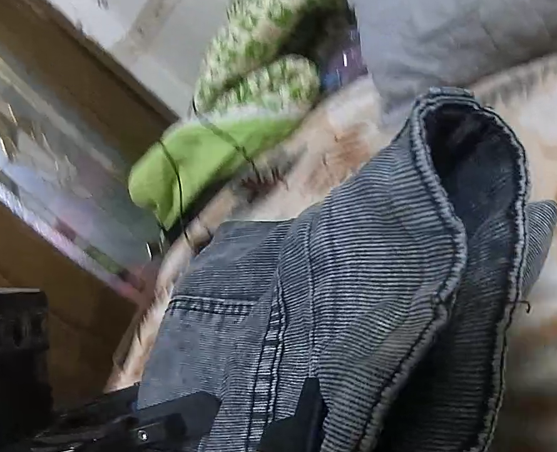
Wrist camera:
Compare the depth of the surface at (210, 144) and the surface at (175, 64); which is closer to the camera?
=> the surface at (210, 144)
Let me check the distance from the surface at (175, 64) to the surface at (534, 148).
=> around 124 cm
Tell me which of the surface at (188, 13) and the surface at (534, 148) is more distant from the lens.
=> the surface at (188, 13)
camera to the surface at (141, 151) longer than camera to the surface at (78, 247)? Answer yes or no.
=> yes
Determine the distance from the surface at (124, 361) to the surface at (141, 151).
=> around 77 cm
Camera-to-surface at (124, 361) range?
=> around 66 cm
